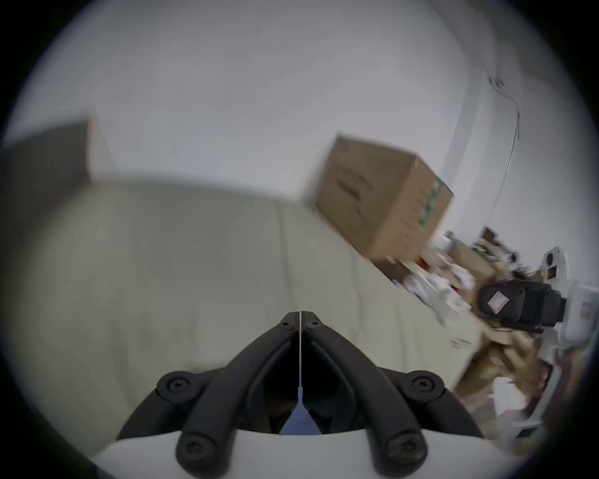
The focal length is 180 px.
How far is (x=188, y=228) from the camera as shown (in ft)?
1.638

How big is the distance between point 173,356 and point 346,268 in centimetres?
59.9

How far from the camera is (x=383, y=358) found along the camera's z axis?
33.4cm

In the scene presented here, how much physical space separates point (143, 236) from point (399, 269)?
107.0 cm

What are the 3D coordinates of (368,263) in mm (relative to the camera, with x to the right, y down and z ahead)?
(305, 102, 747)

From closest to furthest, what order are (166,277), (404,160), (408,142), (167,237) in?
(166,277)
(167,237)
(404,160)
(408,142)

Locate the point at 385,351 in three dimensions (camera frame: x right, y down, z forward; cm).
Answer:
(21.3, 27.9, 35.3)

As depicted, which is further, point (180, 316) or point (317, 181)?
point (317, 181)

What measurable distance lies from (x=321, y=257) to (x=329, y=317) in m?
0.274

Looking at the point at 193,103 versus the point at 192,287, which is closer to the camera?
the point at 192,287

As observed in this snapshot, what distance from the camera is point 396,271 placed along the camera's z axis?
30.96 inches

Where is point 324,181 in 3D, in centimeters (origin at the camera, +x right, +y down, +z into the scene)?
(16.4, -39.4, 113.5)

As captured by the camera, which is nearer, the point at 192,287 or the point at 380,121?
the point at 192,287

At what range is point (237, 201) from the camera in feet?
2.685

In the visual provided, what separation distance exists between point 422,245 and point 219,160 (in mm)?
1257

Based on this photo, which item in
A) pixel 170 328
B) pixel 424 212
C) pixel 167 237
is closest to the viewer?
pixel 170 328

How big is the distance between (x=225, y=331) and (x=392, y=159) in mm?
842

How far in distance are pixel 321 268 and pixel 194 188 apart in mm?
725

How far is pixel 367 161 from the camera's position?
2.601 feet

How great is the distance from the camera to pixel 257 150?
0.898 m

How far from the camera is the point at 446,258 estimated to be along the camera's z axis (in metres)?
1.189

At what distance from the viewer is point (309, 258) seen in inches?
24.14

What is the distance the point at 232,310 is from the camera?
33.6cm
